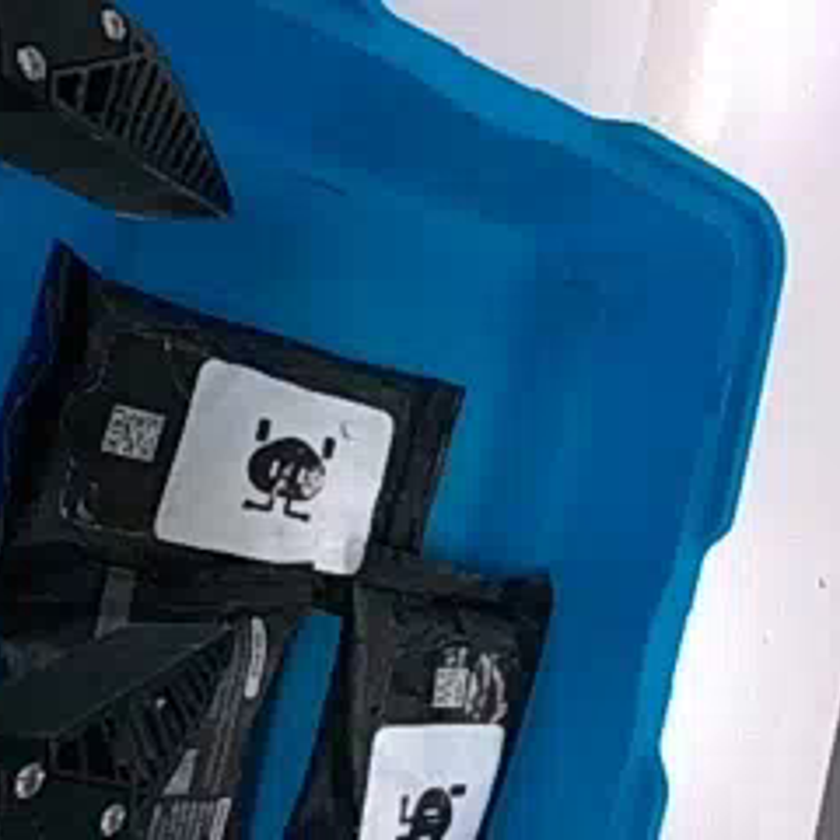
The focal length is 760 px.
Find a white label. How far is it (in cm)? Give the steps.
Position in the image: (285, 446)
Endpoints: (181, 447), (372, 502)
Apparent size = sqrt((372 - 181)^2 + (502 - 447)^2) = 199 px
Actual size ≈ 6.4 cm
Distance = focal length * actual size / apparent size = 760 * 6.4 / 199 = 24.4 cm
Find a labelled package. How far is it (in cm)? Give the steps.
Position in the image: (211, 446)
Endpoints: (12, 396), (429, 517)
Apparent size = sqrt((429 - 12)^2 + (517 - 396)^2) = 434 px
Actual size ≈ 13.5 cm
Distance = focal length * actual size / apparent size = 760 * 13.5 / 434 = 23.6 cm
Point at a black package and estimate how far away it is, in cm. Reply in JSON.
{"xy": [446, 628], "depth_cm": 26.5}
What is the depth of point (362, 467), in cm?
26.1
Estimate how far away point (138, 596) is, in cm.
22.2
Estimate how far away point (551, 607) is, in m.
0.30
